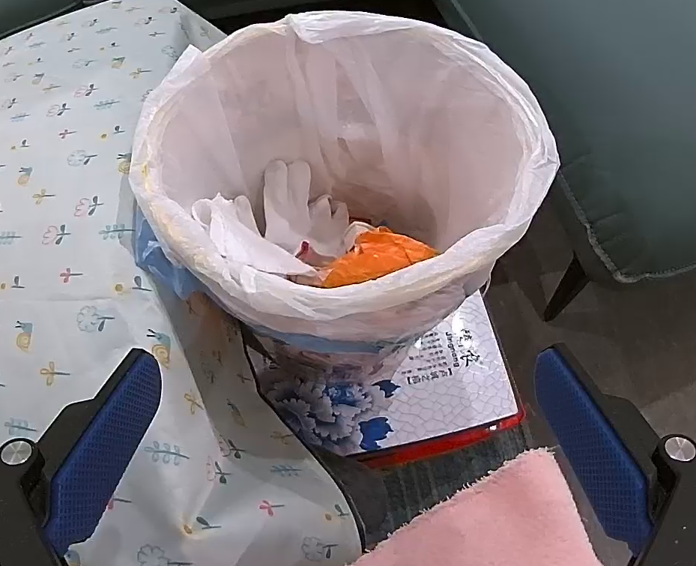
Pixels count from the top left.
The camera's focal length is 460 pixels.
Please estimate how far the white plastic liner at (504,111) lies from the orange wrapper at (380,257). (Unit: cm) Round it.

about 14 centimeters

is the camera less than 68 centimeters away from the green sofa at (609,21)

yes

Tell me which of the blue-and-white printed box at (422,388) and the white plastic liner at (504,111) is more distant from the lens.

the blue-and-white printed box

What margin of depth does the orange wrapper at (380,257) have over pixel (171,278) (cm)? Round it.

about 9 centimeters

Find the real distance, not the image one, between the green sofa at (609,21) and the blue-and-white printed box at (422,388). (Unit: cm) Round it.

about 49 centimeters

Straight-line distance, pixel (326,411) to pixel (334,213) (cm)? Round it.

about 19 centimeters

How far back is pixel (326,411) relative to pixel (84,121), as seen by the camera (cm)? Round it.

about 13 centimeters

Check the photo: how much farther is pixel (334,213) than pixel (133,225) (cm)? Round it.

about 20 centimeters

